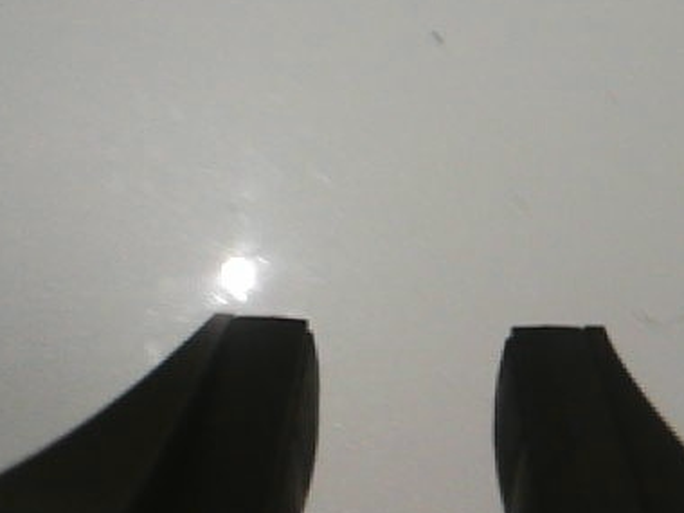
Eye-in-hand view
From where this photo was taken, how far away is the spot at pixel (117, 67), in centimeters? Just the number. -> 55.2
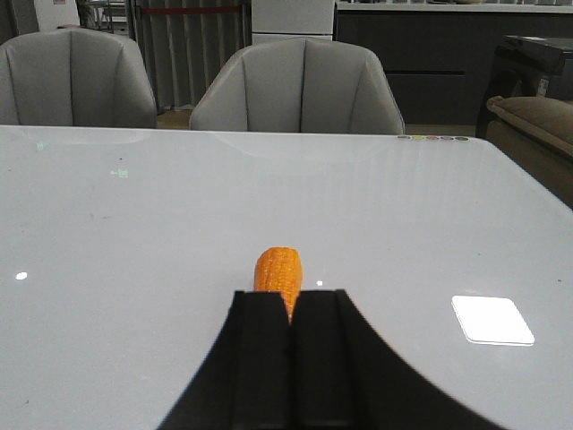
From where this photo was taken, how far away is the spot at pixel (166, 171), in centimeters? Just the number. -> 70.3
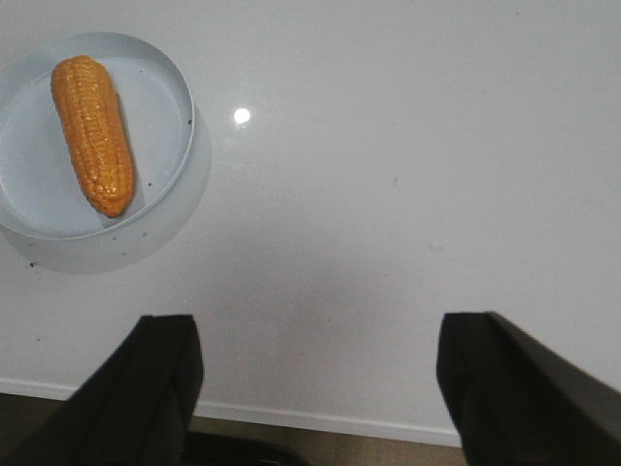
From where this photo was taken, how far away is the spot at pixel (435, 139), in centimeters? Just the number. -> 38.0
